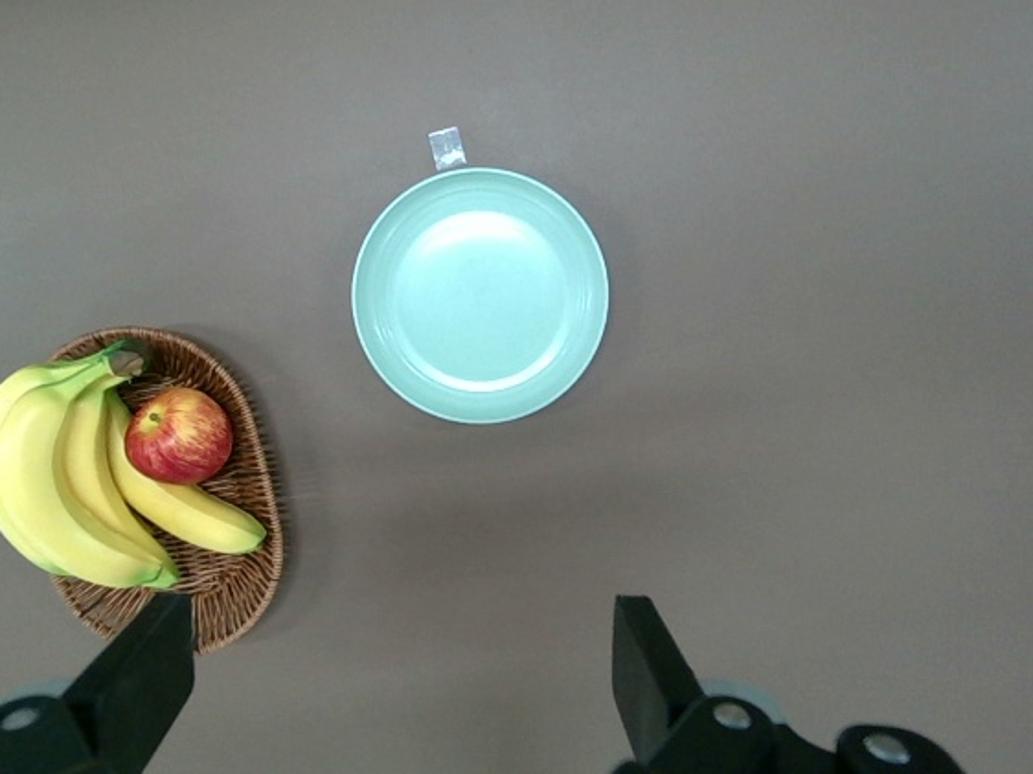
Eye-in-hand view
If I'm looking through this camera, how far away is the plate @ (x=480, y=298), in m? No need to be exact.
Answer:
Estimated at 0.57 m.
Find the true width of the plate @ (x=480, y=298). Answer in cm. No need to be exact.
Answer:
Probably around 20 cm.
